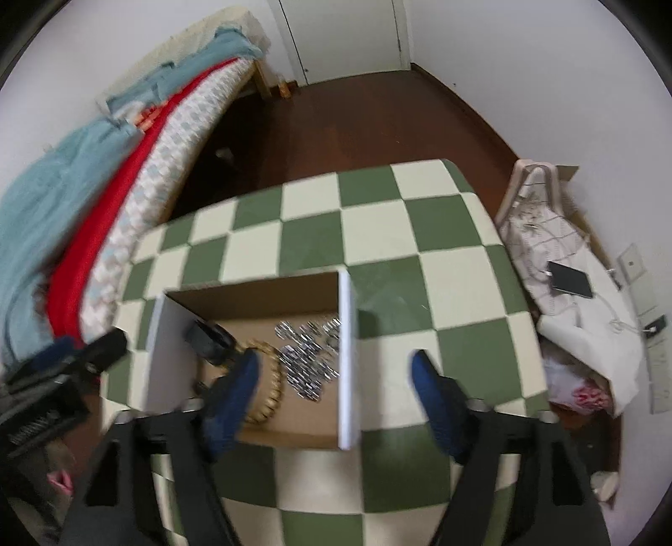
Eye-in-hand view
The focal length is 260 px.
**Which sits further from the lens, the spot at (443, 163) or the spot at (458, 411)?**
The spot at (443, 163) is farther.

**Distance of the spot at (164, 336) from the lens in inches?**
Depth: 8.1 in.

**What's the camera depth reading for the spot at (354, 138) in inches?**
The spot at (354, 138) sits about 43.4 in away.

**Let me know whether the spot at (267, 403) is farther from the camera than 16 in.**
No

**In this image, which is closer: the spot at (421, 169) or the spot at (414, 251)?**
Pretty sure it's the spot at (414, 251).

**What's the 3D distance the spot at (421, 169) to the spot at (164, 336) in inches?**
Around 14.3 in, point to point.

